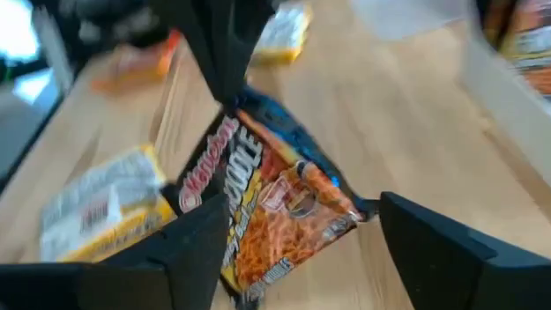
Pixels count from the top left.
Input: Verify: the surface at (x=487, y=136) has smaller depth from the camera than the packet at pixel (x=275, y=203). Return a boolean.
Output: false
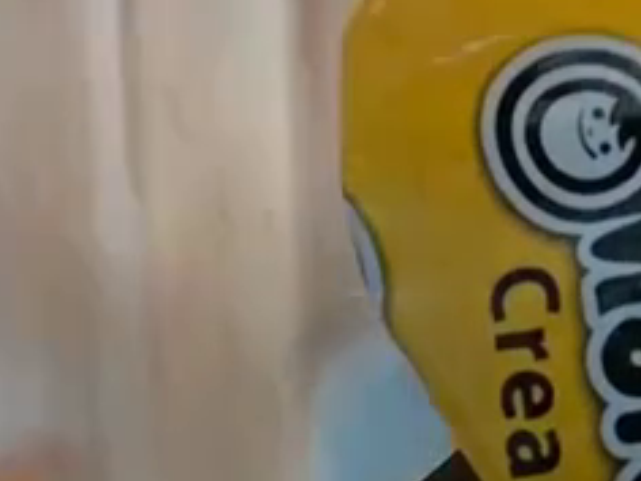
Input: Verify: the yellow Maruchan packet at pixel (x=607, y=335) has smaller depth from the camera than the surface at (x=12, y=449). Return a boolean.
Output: true
